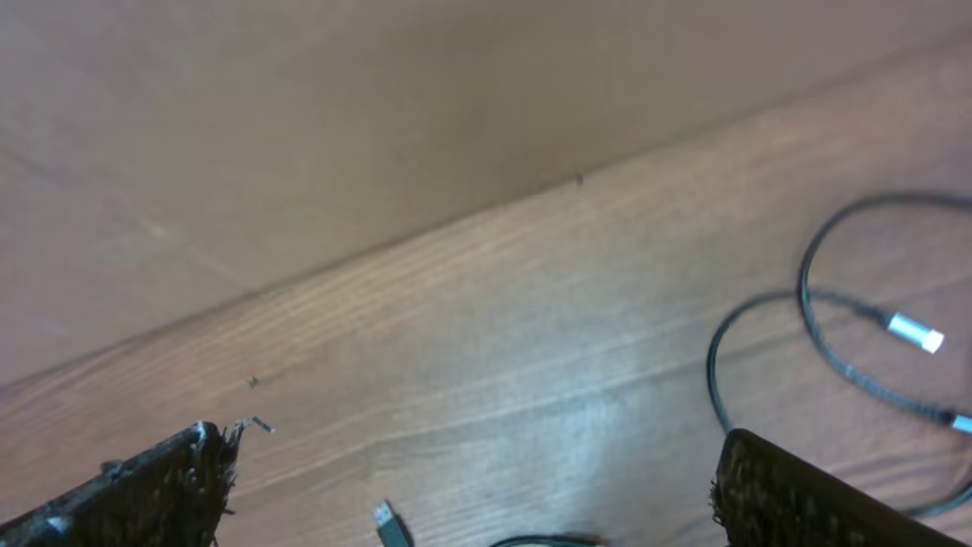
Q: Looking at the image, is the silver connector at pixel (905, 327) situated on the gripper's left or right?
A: right
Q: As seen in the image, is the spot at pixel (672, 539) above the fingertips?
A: no
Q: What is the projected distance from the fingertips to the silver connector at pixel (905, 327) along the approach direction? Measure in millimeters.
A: around 196 mm
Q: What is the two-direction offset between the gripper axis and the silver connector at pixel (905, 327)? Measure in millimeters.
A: right by 267 mm, down by 89 mm
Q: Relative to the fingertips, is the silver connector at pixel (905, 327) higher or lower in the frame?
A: higher
